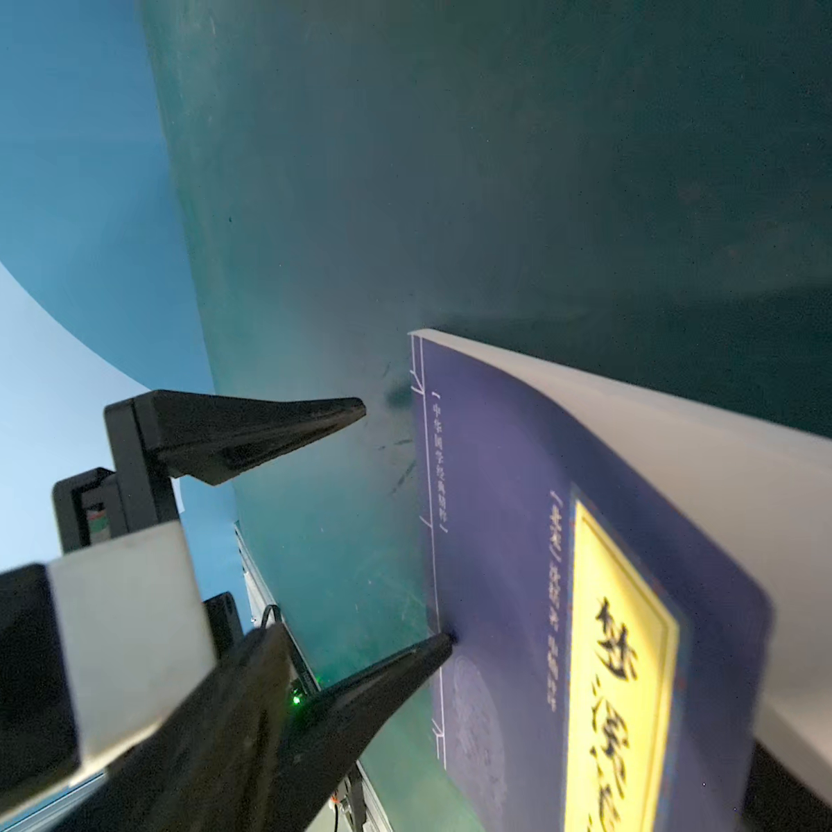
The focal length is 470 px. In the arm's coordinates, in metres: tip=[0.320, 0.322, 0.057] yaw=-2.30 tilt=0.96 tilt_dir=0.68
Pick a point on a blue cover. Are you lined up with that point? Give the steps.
Blue cover: pixel (510, 455)
Spot straight below the gripper: (580, 593)
Offset right in the picture ~ -0.028 m
Offset up in the picture ~ 0.024 m
Picture right, in the arm's axes = (cos(yaw), sin(yaw)) = (cos(-2.30), sin(-2.30)) = (-0.666, -0.746)
Picture up, in the arm's axes = (-sin(yaw), cos(yaw)) = (0.746, -0.666)
Move = offset right * picture right + offset up * picture up = -0.028 * (-0.666, -0.746) + 0.024 * (0.746, -0.666) = (0.037, 0.005) m
Target = tip + move = (0.320, 0.322) + (0.037, 0.005) = (0.357, 0.327) m
Distance to move = sqrt(0.037**2 + 0.005**2) = 0.037 m
Lined up (within 0.02 m)? 0.037 >= 0.02, so no
